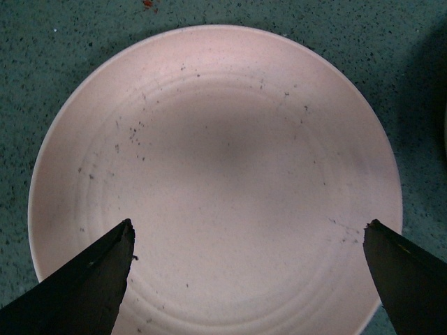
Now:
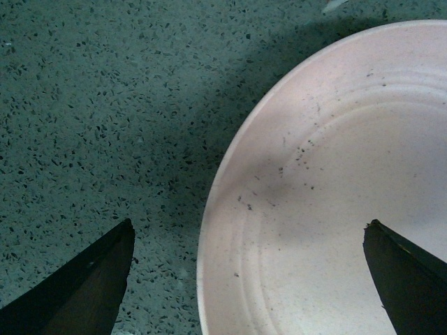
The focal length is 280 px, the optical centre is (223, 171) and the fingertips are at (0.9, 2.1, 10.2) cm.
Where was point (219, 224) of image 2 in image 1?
[57, 189]
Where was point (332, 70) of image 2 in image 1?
[145, 66]
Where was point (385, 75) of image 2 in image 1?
[197, 68]
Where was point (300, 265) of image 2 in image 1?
[137, 220]
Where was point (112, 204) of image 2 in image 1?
out of view
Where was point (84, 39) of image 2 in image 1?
out of view
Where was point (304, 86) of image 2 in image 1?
[123, 80]
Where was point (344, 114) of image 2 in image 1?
[168, 100]
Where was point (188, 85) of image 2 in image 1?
[42, 86]
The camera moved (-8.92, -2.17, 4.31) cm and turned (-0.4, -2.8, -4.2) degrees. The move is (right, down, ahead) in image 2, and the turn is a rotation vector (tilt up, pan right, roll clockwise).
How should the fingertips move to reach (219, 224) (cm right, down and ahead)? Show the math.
Same point in image 1: (57, 189)
Lens distortion: small
With the camera's turn undone = (57, 189) rotated by (0.4, 2.8, 4.2) degrees = (74, 175)
Shift in x = 74 - 219 = -145 px
Pixels from centre = 74 - 223 = -149 px
Depth = (focal length * move right - pixels from centre * move ahead) / shift = (280 * (-8.92) - (-149) * 4.31) / (-145) = (-2497.6 - (-642.19)) / (-145) = -1855.41 / (-145) = 12.8 cm
Right of the camera = (x - centre x) * depth / focal length = (219 - 223) * 12.8 / 280 = -0.2 cm
Down from the camera = (y - centre y) * depth / focal length = (224 - 171) * 12.8 / 280 = 2.4 cm
From the fingertips = (right, down, depth) - fingertips = (-0.2, 2.4, 12.8) - (0.9, 2.1, 10.2) = (-1.1, 0.3, 2.6) cm
If I closed now, would that point be between the fingertips? no
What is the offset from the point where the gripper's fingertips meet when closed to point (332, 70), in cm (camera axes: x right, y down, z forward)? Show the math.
Same point in image 1: (145, 66)
Lens distortion: small
With the camera's turn undone = (145, 66) rotated by (0.4, 2.8, 4.2) degrees = (167, 60)
Shift in x = 167 - 332 = -165 px
Pixels from centre = 167 - 223 = -56 px
Depth = (focal length * move right - pixels from centre * move ahead) / shift = (280 * (-8.92) - (-56) * 4.31) / (-165) = (-2497.6 - (-241.36)) / (-165) = -2256.24 / (-165) = 13.7 cm
Right of the camera = (x - centre x) * depth / focal length = (332 - 223) * 13.7 / 280 = 5.3 cm
Down from the camera = (y - centre y) * depth / focal length = (70 - 171) * 13.7 / 280 = -4.9 cm
From the fingertips = (right, down, depth) - fingertips = (5.3, -4.9, 13.7) - (0.9, 2.1, 10.2) = (4.4, -7.0, 3.5) cm
If I closed now, would that point be between the fingertips? no
